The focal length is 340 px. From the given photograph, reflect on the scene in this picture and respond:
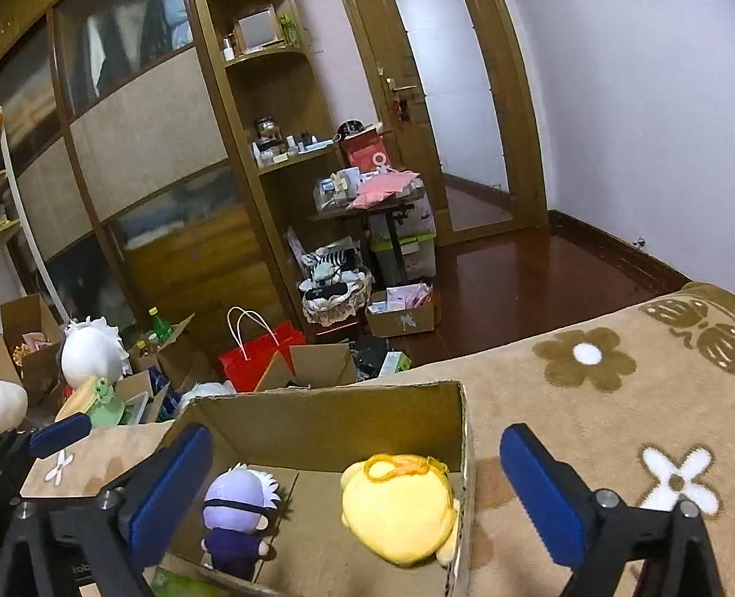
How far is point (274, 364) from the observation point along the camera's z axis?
2.665 feet

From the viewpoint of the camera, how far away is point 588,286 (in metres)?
1.301

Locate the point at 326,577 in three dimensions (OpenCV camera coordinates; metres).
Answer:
(-0.030, 0.215, 0.199)

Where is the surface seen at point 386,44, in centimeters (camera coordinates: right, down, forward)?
(10.8, -133.1, 142.8)

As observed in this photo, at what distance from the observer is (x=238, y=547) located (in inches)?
8.14

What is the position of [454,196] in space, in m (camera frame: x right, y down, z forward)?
(0.500, -0.592, 1.884)

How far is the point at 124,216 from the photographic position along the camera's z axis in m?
1.161

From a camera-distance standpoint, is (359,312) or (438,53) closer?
(359,312)

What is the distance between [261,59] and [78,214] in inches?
38.71

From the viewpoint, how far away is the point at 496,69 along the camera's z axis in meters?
1.512

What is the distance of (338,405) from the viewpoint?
0.238 m

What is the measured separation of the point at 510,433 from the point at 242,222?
1.312m

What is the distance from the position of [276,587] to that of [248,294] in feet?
4.209

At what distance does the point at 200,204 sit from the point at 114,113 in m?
0.561

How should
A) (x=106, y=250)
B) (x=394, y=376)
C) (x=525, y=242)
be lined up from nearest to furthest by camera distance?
(x=394, y=376)
(x=106, y=250)
(x=525, y=242)

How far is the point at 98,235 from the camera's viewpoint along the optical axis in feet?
3.584

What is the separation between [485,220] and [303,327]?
130.8 cm

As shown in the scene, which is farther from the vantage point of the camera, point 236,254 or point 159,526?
point 236,254

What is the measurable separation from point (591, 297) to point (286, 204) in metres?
1.336

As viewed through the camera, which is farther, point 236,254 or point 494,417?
point 236,254

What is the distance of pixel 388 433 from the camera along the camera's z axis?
241 mm

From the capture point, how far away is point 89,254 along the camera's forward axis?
119.9cm

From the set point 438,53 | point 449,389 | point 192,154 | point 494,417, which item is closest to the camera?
point 449,389
